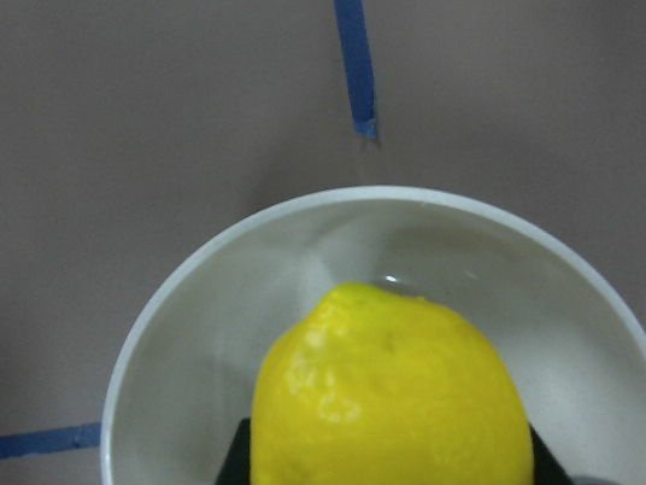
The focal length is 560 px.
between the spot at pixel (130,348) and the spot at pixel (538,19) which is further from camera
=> The spot at pixel (538,19)
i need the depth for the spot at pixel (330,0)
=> Approx. 201 mm
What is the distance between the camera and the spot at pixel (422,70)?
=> Approx. 201 mm
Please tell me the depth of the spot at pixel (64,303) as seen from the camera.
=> Approx. 228 mm
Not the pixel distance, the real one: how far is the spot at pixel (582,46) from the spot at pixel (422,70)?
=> Approx. 56 mm
